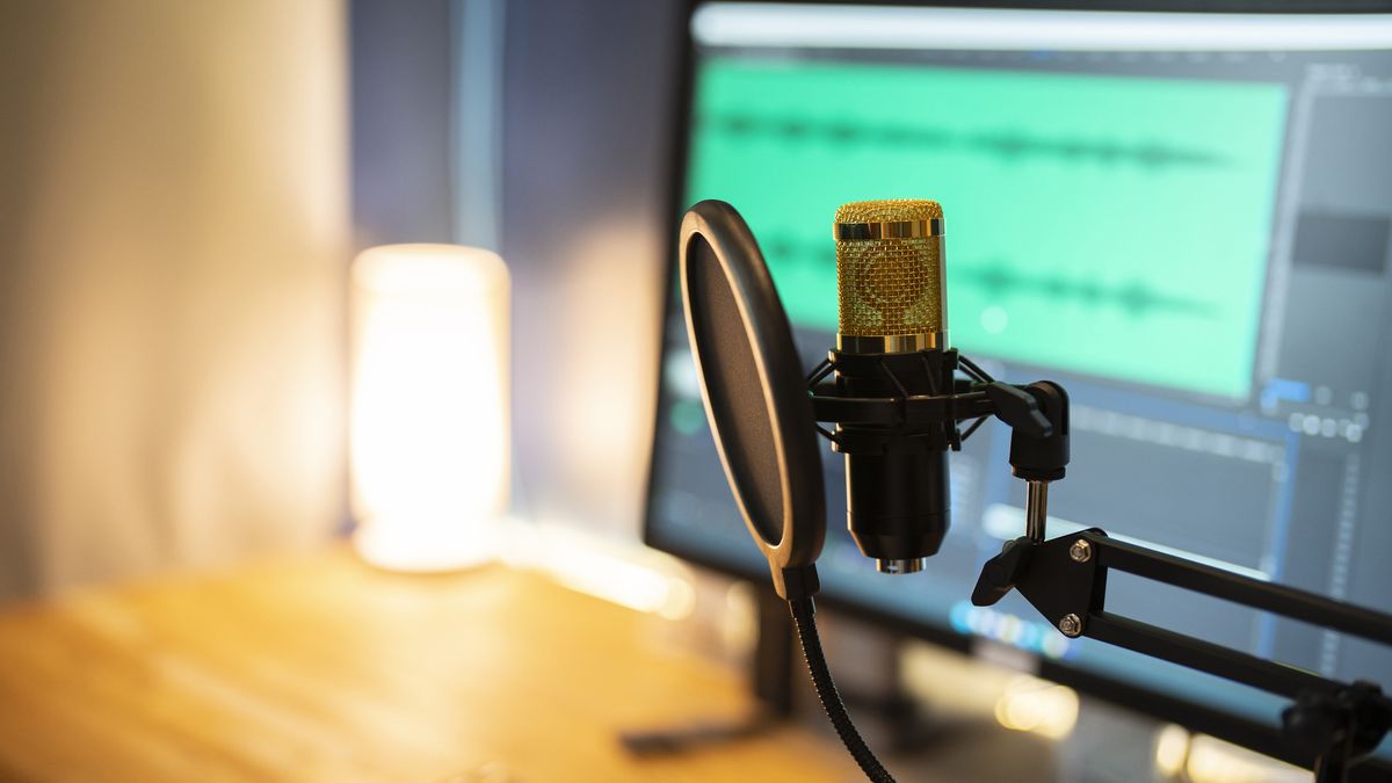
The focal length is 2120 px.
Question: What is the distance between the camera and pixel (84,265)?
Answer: 5.3 ft

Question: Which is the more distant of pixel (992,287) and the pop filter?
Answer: Pixel (992,287)

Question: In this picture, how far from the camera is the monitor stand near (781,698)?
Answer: 4.7 ft

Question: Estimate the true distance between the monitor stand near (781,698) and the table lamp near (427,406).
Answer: 1.5 ft

